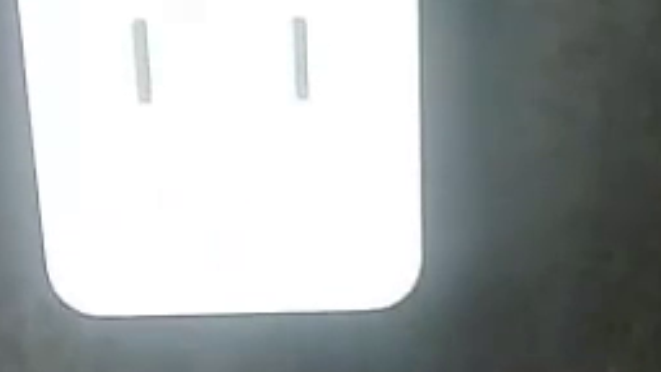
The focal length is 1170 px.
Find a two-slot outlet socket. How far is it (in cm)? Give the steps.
Pixel: (225, 19)
Endpoints: (22, 27), (417, 19)
Span in pixels = √((417 - 22)² + (27 - 19)²) = 395 px
Physical span ≈ 3.3 cm
Distance from the camera = focal length · physical span / span in pixels = 1170 · 3.3 / 395 = 9.8 cm
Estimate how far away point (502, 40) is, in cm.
11.5
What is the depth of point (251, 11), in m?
0.10
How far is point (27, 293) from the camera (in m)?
0.12
